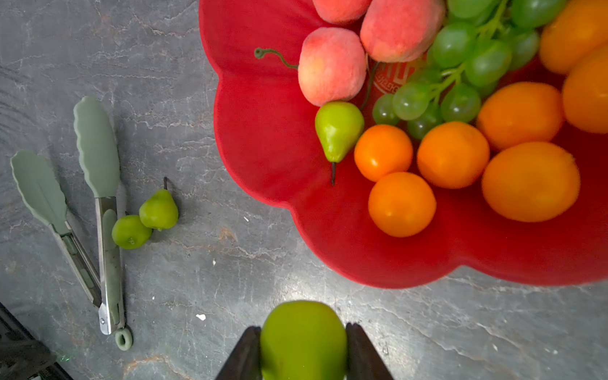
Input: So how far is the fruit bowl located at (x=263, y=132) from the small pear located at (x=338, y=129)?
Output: 0.049 m.
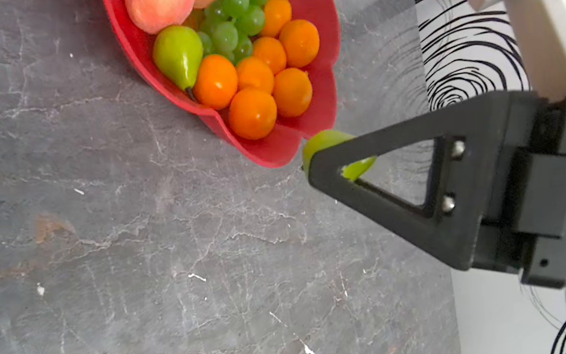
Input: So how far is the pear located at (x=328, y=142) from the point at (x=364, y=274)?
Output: 0.261 m.
